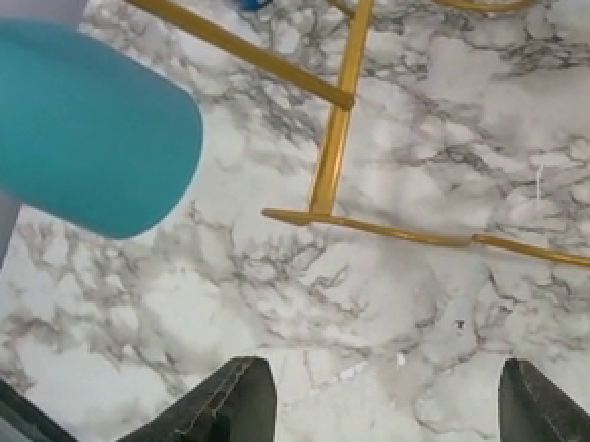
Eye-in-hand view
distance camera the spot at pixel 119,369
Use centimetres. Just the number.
67.1

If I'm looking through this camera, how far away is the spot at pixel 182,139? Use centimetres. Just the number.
36.9

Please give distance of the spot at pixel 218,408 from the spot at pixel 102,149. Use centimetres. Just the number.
25.0

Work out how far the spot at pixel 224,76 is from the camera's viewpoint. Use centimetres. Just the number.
65.7

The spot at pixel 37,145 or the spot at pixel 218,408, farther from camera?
spot at pixel 37,145

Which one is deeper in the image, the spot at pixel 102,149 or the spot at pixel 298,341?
spot at pixel 298,341

